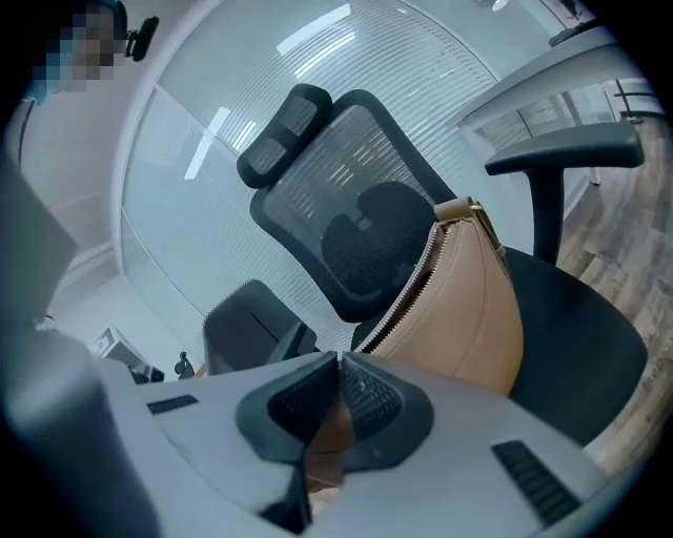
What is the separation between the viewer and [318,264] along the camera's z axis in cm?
46.3

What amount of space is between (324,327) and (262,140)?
2.864ft

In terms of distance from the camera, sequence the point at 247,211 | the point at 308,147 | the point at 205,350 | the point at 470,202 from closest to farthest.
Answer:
the point at 470,202 < the point at 205,350 < the point at 308,147 < the point at 247,211

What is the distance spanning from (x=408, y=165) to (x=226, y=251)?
857 millimetres

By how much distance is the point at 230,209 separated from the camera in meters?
0.618

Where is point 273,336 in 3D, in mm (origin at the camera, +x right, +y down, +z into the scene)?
(-226, 224, 508)

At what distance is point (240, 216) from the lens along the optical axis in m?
0.629

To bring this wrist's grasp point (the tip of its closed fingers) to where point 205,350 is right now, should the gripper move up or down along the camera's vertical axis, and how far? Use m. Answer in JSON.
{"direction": "down", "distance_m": 0.146}

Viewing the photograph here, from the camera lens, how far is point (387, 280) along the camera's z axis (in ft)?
1.424

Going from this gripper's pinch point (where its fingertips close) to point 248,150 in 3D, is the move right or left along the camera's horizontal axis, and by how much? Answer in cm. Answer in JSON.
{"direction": "left", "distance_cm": 29.5}

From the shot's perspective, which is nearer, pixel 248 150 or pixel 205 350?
pixel 205 350

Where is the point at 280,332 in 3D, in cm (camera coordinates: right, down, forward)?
(-21.5, 22.1, 54.2)

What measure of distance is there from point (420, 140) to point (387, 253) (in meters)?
0.431

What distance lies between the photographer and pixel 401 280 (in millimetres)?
429

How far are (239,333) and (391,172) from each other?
23.48 inches

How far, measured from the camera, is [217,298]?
2.870ft

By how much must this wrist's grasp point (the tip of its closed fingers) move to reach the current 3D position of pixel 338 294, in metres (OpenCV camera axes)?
(0.004, 0.014, 0.362)

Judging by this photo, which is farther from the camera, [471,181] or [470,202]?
[471,181]

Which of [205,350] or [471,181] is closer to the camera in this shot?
[205,350]

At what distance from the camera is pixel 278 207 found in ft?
1.562

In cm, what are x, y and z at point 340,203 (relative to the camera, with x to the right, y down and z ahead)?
(0.3, -18.6, 40.7)

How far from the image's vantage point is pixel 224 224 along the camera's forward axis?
0.652 metres

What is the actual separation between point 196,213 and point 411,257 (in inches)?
39.82

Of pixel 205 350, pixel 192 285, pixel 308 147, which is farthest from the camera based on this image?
pixel 192 285

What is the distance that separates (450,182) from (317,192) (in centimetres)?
47.4

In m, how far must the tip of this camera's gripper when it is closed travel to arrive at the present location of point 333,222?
0.369

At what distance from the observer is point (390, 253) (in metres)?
0.405
